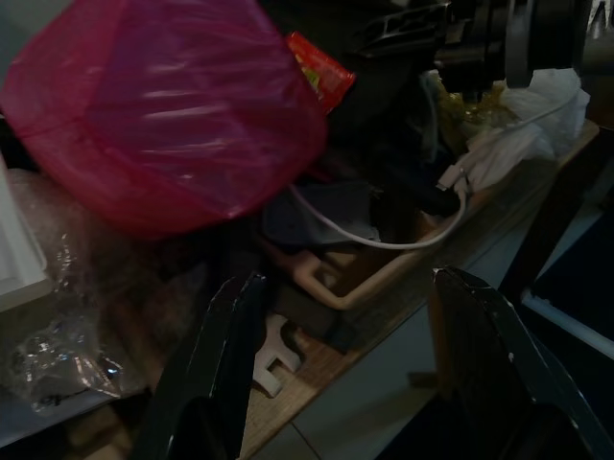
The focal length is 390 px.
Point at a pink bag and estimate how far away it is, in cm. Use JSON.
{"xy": [163, 105], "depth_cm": 17.9}
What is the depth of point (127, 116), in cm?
17.2
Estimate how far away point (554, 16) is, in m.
0.213
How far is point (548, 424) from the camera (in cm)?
6.5
